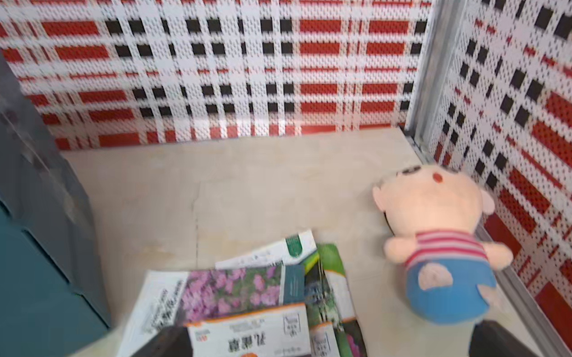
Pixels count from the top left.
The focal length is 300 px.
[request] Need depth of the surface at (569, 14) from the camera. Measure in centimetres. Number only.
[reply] 27.4
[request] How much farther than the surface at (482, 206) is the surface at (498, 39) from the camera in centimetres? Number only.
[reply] 5.0
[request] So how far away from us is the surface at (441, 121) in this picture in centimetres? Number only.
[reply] 52.9
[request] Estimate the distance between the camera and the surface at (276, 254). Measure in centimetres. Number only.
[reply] 37.0
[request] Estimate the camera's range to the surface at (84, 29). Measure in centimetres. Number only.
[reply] 48.4
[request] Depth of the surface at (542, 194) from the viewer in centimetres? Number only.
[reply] 32.9
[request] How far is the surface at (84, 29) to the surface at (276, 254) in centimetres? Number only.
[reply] 41.8
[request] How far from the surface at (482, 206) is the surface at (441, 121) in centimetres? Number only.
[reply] 25.0
